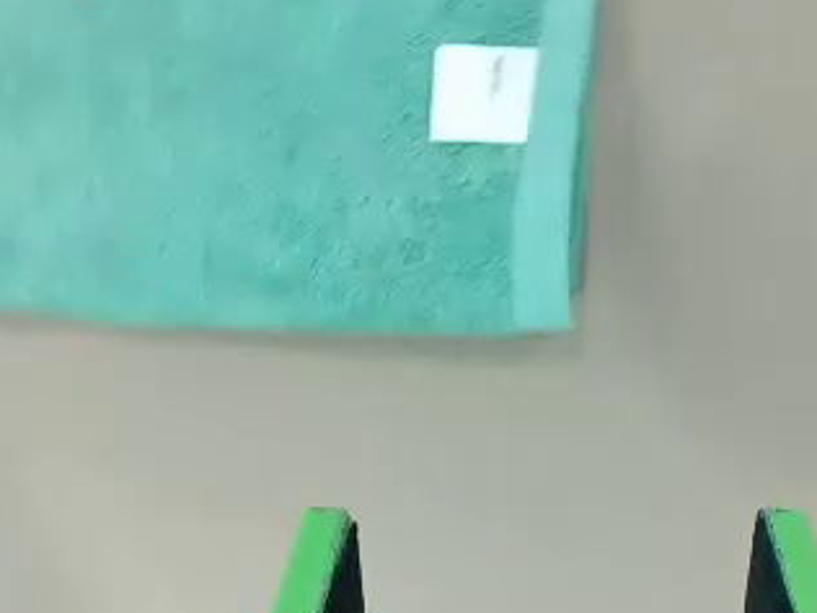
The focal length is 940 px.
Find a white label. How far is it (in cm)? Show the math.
Position in the image: (484, 84)
Edge pixels: (434, 91), (532, 96)
Apparent size = sqrt((532 - 434)**2 + (96 - 91)**2) = 98 px
True size ~ 3.3 cm
Depth = focal length * true size / apparent size = 940 * 3.3 / 98 = 31.7 cm
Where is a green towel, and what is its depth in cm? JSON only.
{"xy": [117, 47], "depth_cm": 31.3}
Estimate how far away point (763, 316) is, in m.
0.326
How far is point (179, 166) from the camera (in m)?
0.321
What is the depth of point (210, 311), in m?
0.325
